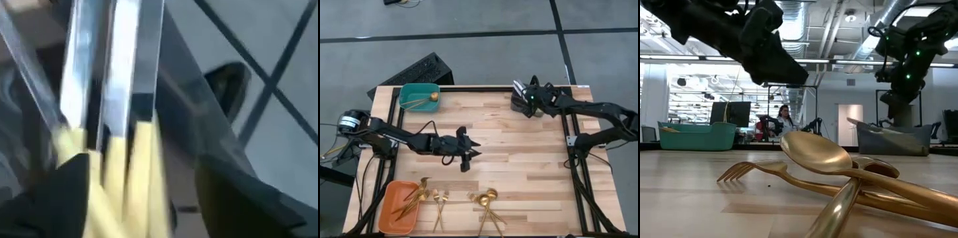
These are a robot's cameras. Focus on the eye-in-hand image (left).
- Would you say point (7, 169) lies more than 440 mm from where the camera is?
(A) No
(B) Yes
- A
- does the camera sit more than 100 mm from the knives near (111, 131)
(A) Yes
(B) No
- A
- Which of point (289, 54) and point (193, 69) is the camera farther from?
(A) point (289, 54)
(B) point (193, 69)
- A
- Along the viewing direction, how far away is point (257, 186)?
(A) 41 mm
(B) 84 mm
(C) 20 mm
(D) 170 mm
- B
- Compare the depth of point (309, 72) and point (214, 211). Which is farther?
(A) point (214, 211)
(B) point (309, 72)
- B
- Let me know the depth of point (271, 22).
(A) 14826 mm
(B) 3980 mm
(C) 7682 mm
(D) 2062 mm
- D
